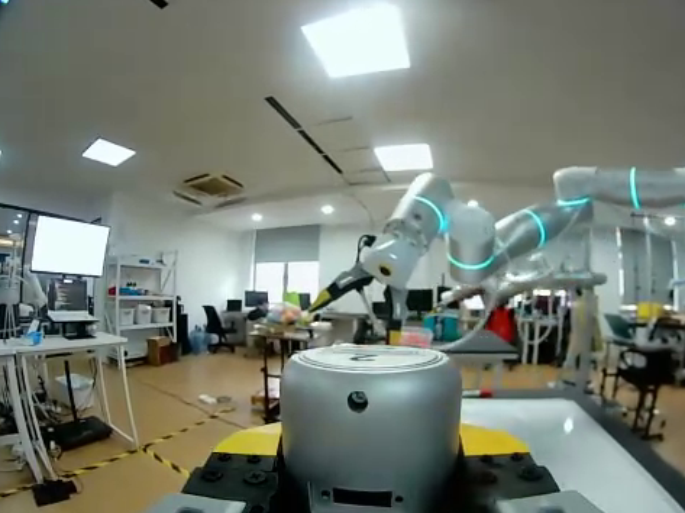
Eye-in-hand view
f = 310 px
- Compute the depth of the probe located at x=370, y=407 in camera coordinates.
1) 0.04m 2) 0.06m
- 2
- Compute the depth of the point at x=271, y=407 in camera coordinates.
1) 4.07m 2) 2.28m
- 2
- Compute the depth of the point at x=471, y=316 in camera coordinates.
1) 26.01m 2) 14.11m 3) 7.66m 4) 4.16m
- 4
- Compute the depth of the point at x=600, y=121 in camera coordinates.
1) 1.19m 2) 1.84m 3) 0.77m 4) 2.84m
- 2
- Compute the depth of the point at x=330, y=270 in camera coordinates.
1) 5.28m 2) 2.44m
- 1
- Compute the depth of the point at x=581, y=287 in camera coordinates.
1) 6.32m 2) 12.47m 3) 3.20m 4) 1.62m
- 4
- So how far is the probe located at x=370, y=407 from the point at x=330, y=270?
1) 1.40m 2) 5.23m 3) 10.12m 4) 2.70m
- 2
